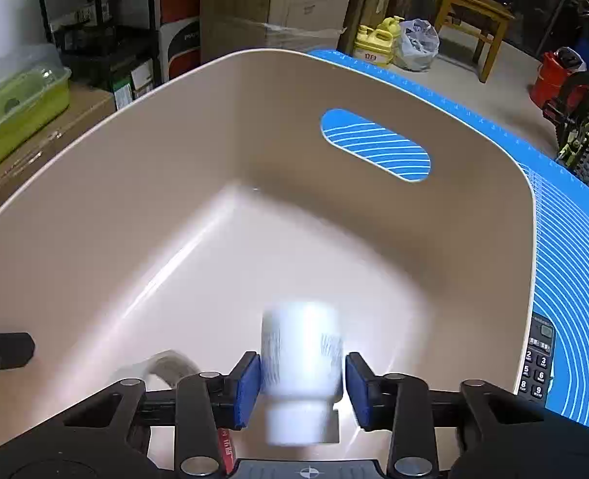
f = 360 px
Q: How far is the beige tub located at [126, 170] from where the picture was taken in inches? Roughly is fine.
A: 7 in
Q: How far is pixel [394, 43] from where the picture was taken in inches? Roughly is fine.
A: 52 in
Q: How far is the calculator located at [538, 364] from where the picture was taken in inches? Roughly is fine.
A: 8 in
Q: How far is the blurred white bottle located at [302, 364] from where the picture was taken in inches? Roughly is fine.
A: 5 in
